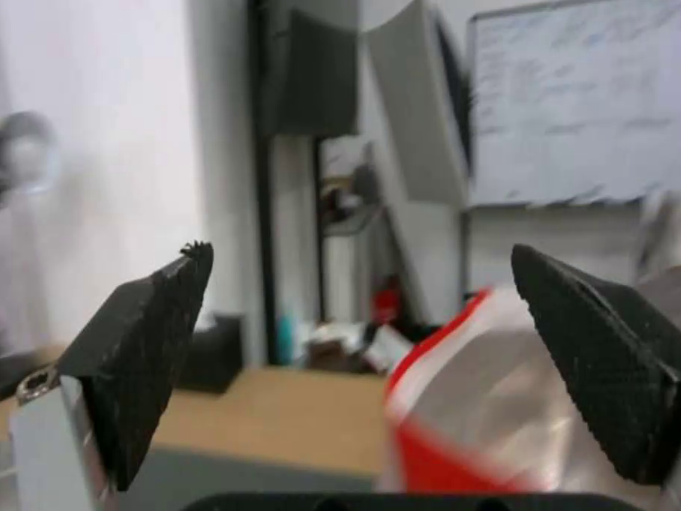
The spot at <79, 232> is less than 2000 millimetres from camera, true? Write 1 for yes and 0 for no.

1

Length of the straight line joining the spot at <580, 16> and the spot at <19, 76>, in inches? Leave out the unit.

110.8

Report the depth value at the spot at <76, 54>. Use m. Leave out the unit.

0.847

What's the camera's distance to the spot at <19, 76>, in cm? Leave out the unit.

89.3

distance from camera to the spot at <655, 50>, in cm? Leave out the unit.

224.8

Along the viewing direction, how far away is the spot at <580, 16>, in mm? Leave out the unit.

2287

